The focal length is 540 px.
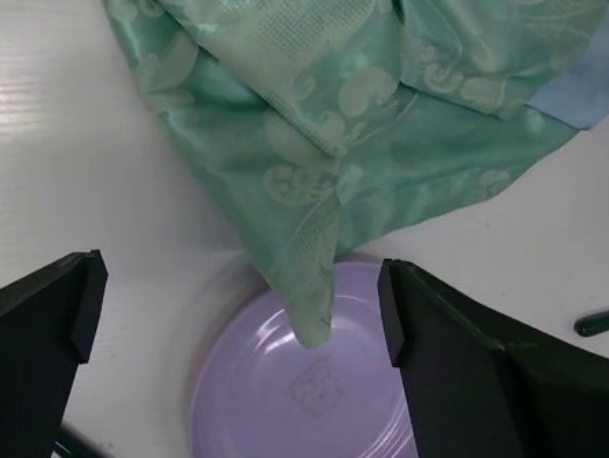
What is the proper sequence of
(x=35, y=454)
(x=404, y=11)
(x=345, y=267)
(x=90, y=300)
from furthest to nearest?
(x=345, y=267), (x=404, y=11), (x=90, y=300), (x=35, y=454)

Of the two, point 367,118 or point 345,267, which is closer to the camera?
point 367,118

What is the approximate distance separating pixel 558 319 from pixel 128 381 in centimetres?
35.3

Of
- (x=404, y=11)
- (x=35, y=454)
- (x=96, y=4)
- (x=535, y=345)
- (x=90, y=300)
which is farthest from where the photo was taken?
(x=404, y=11)

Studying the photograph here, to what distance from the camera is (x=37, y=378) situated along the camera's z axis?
0.112 m

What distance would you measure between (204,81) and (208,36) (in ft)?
0.094

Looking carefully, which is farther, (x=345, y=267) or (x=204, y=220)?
(x=345, y=267)

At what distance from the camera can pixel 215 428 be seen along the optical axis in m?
0.348

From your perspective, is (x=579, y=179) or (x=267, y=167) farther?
(x=579, y=179)

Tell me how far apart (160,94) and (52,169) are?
71 millimetres

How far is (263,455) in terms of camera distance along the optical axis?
37.2cm

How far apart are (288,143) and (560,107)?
8.47 inches

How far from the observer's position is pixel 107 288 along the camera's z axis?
12.11 inches

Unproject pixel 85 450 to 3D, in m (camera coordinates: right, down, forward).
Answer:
(-0.132, 0.134, 0.319)

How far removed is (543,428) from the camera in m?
0.072

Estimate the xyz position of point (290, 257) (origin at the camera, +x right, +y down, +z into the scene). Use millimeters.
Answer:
(-7, 14, 277)

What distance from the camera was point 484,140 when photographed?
38.9cm

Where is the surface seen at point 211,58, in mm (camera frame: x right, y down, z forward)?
(-52, -95, 293)

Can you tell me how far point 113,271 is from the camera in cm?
30.7

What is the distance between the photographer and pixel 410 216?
367mm

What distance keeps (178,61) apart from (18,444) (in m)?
0.228

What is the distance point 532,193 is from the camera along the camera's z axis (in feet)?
1.404

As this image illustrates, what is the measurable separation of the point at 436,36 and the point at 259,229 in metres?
0.157
